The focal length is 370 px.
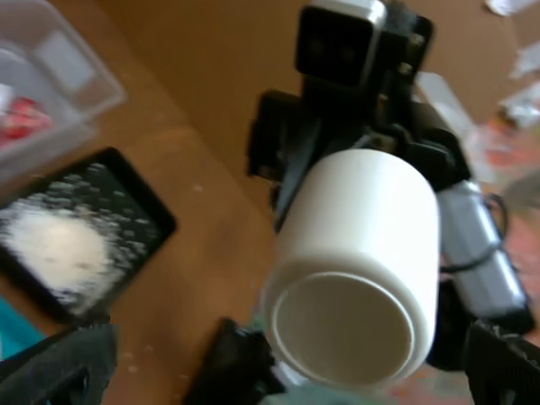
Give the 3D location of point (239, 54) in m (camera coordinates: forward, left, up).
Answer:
(0.875, 0.072, 0.352)

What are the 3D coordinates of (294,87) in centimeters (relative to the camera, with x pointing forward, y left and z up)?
(88.0, -6.0, 27.8)

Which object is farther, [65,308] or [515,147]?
[515,147]

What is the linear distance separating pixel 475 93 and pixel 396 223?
3.089 ft

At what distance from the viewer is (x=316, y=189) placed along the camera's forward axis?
0.156m

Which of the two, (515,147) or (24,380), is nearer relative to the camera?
(24,380)

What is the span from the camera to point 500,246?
0.347 m

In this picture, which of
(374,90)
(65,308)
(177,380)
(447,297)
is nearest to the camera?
(374,90)

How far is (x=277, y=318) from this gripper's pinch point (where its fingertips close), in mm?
35

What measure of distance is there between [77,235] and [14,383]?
1.774 ft

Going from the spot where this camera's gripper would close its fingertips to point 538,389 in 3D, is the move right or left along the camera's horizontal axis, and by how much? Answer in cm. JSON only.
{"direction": "right", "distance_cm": 4.6}

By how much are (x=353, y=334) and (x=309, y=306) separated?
0.018 metres

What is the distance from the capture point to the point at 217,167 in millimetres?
987

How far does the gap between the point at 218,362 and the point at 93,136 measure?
45.3cm

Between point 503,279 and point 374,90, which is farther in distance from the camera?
point 503,279

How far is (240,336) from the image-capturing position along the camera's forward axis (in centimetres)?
69.1

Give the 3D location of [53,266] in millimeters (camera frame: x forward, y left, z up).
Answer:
(497, 285, -84)

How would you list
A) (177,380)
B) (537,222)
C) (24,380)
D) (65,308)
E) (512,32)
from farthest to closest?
1. (537,222)
2. (512,32)
3. (177,380)
4. (65,308)
5. (24,380)

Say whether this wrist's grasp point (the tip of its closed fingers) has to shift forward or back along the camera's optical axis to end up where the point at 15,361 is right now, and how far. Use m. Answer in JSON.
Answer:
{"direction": "back", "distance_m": 0.026}

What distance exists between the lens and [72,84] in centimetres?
64.0

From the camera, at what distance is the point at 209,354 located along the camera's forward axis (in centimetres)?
63.3

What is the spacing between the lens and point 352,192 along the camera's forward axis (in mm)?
145

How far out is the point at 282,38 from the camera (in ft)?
2.741

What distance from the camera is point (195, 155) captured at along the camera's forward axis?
3.039 ft

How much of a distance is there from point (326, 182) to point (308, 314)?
5.8 centimetres

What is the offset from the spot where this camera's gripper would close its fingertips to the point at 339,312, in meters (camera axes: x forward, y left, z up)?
(0.027, -0.019, -0.003)

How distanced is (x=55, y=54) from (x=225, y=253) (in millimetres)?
486
